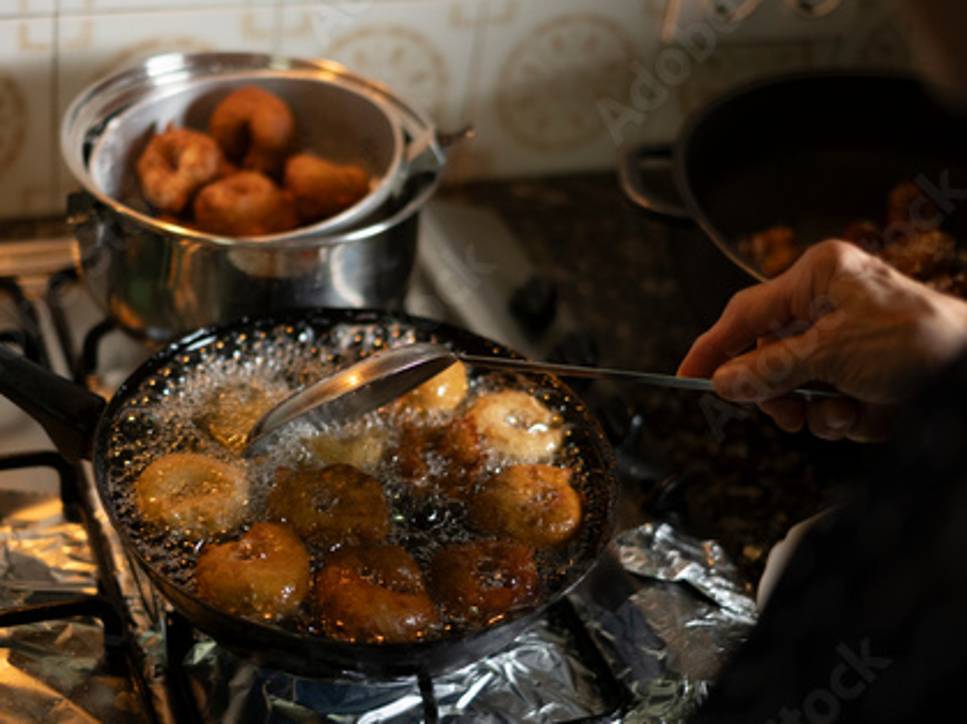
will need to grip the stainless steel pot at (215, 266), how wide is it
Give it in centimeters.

about 20.6 cm

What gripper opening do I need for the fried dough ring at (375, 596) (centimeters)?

about 6.2 cm

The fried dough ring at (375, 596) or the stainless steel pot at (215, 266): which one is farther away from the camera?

the stainless steel pot

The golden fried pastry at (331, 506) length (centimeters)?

about 6.3 cm

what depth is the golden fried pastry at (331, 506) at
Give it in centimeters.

about 92.3 cm

